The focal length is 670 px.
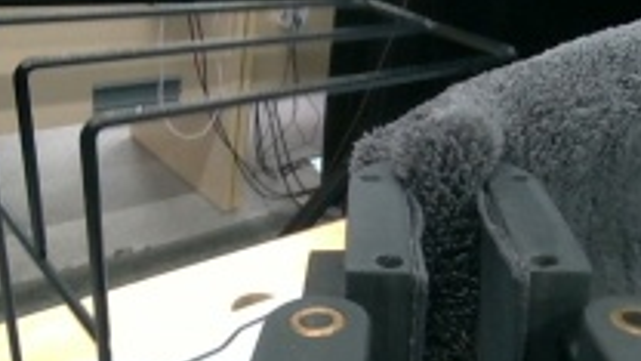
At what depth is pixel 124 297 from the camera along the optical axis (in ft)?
1.85

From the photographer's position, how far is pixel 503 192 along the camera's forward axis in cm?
9.5

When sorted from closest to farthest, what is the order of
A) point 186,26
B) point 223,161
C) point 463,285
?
point 463,285 < point 186,26 < point 223,161

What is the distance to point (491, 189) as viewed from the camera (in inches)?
3.79

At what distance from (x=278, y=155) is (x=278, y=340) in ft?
6.32

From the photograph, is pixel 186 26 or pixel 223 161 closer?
pixel 186 26

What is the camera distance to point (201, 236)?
5.831 ft

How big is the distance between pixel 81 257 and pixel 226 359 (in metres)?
1.24

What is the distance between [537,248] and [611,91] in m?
0.07

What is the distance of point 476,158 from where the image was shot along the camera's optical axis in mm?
98

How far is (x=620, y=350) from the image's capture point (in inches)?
2.48

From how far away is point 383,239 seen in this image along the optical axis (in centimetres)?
8.5

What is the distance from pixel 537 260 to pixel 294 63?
1755 mm

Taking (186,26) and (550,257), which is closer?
(550,257)

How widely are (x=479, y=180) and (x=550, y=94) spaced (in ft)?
0.11

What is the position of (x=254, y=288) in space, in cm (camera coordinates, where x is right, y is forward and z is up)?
(-5.6, 59.4, -9.5)

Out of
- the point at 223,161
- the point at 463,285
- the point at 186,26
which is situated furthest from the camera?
the point at 223,161

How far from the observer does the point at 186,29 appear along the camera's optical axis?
5.210 ft

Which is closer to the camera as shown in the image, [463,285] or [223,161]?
[463,285]

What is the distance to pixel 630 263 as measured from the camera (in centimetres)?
14.8

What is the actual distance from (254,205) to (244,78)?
1.327 ft

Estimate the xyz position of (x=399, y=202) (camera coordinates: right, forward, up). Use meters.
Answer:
(0.011, 0.093, -0.003)

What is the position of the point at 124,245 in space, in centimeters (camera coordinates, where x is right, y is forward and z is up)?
(-47.8, 169.4, -16.0)
